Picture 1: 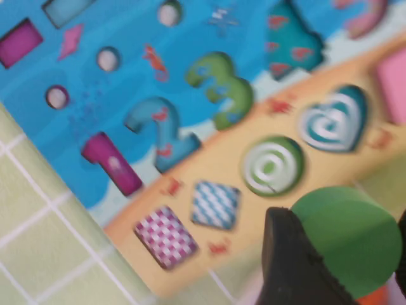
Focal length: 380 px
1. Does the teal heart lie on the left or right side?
right
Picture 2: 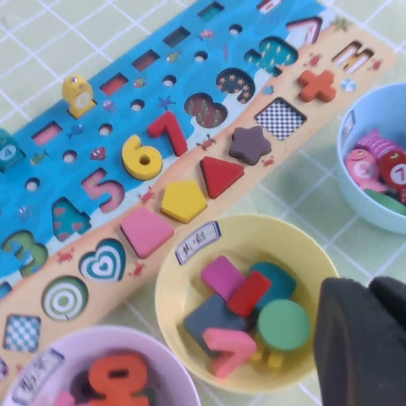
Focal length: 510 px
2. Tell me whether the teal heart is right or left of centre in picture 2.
left
